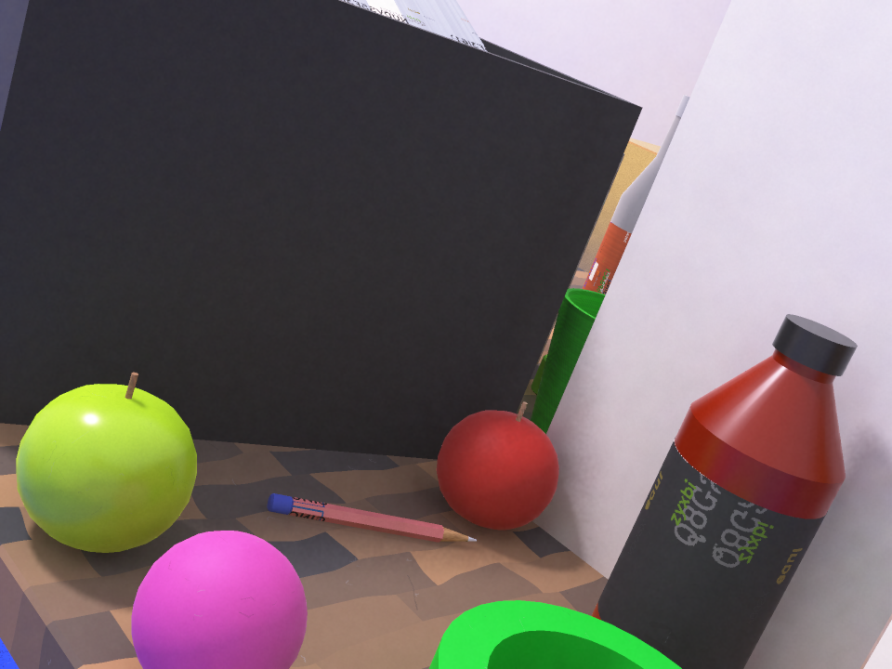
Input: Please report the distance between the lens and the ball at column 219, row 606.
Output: 31.3 cm
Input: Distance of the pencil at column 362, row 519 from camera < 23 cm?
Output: no
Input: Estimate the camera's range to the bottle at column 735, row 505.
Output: 40.5 cm
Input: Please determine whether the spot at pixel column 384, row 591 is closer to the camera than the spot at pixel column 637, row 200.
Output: yes
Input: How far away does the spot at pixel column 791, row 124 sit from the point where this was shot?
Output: 45.8 cm
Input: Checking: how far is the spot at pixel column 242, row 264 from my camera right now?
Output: 47.5 cm
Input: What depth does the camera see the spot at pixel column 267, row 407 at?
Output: 51.6 cm
